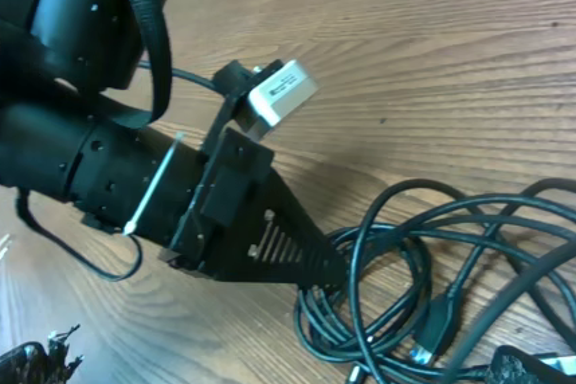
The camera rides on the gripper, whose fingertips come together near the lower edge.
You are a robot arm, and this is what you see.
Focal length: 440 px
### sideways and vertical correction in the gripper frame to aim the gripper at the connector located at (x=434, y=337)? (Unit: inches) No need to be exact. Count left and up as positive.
-3, -3

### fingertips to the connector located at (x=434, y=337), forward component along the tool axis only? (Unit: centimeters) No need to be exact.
10

